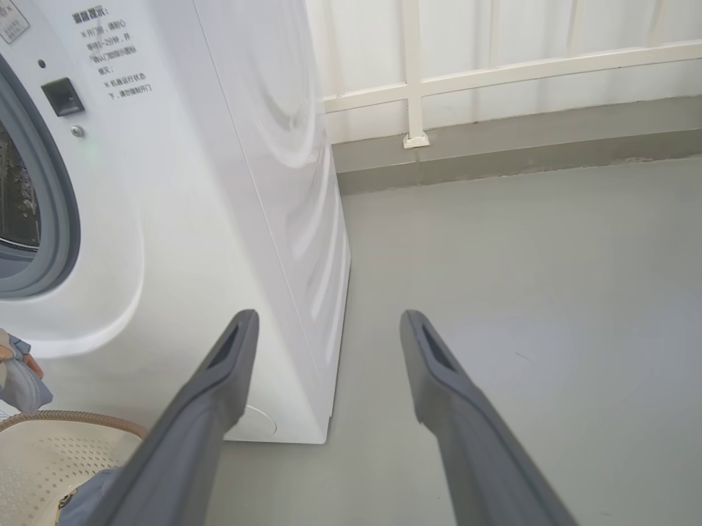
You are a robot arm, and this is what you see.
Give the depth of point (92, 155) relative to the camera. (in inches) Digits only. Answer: 9.3
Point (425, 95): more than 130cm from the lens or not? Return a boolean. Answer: false
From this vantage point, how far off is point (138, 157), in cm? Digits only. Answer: 21.7
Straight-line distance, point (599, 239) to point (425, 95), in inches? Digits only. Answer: 20.2
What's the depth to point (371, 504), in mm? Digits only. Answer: 402
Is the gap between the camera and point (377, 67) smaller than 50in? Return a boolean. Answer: true
